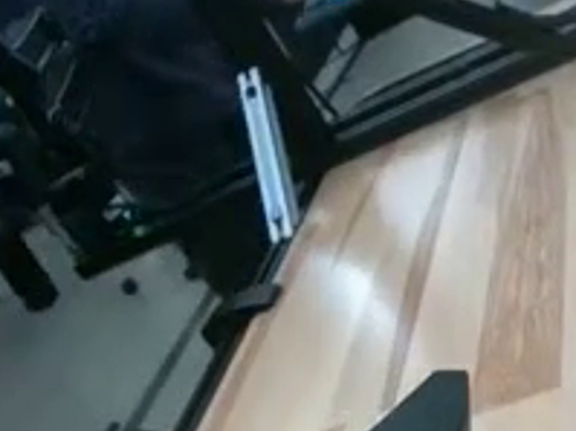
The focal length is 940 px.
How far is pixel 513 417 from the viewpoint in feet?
1.283

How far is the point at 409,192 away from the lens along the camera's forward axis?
2.240 feet

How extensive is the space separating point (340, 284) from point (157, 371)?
2435 millimetres

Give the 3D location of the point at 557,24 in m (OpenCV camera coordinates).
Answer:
(0.218, -0.156, 0.743)

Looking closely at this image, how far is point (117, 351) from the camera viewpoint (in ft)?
10.911

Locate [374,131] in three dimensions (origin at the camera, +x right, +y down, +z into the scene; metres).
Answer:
(0.077, -0.072, 0.814)

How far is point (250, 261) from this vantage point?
0.745 meters

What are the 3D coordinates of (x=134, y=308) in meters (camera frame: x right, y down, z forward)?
(-0.539, 0.342, 3.600)

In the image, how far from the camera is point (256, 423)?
1.712ft

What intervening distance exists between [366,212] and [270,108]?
149 millimetres

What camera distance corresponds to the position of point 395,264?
0.589m

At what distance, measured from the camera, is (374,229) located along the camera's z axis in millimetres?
659

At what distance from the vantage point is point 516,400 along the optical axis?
1.316 feet

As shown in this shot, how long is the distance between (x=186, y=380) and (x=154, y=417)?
0.036m

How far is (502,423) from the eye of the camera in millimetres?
393
